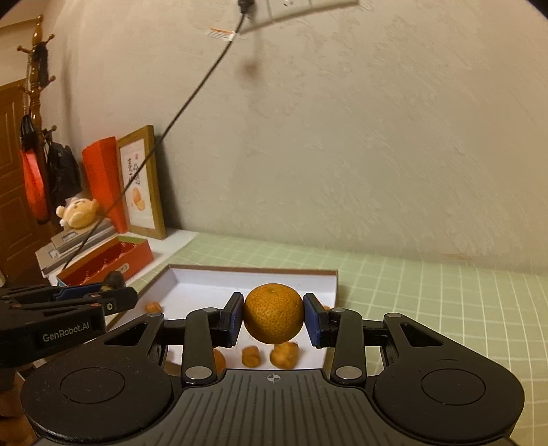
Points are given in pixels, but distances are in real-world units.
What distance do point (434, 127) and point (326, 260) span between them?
0.32m

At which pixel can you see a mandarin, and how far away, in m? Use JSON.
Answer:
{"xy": [273, 313], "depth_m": 0.124}

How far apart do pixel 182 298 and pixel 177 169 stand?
0.41m

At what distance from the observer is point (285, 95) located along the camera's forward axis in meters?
0.45

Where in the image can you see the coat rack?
(33,86)

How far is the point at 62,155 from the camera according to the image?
3.002 ft

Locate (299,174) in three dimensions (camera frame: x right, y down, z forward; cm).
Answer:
(5.1, -12.9, 51.5)

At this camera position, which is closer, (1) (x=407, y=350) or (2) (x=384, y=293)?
(1) (x=407, y=350)

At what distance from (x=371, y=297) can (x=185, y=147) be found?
584mm

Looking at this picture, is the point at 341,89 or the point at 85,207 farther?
the point at 85,207

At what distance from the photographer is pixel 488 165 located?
1.026 feet

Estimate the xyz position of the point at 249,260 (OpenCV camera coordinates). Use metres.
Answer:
(-0.052, 0.049, 0.530)

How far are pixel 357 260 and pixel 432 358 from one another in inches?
16.92

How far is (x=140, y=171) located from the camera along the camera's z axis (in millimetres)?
699

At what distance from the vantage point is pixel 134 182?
2.423ft

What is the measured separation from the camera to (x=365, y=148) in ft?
1.40

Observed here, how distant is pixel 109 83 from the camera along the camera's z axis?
27.31 inches

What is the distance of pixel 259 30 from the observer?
1.315ft

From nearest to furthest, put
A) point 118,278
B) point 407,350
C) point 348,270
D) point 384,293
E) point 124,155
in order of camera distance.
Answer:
point 407,350 → point 118,278 → point 384,293 → point 348,270 → point 124,155
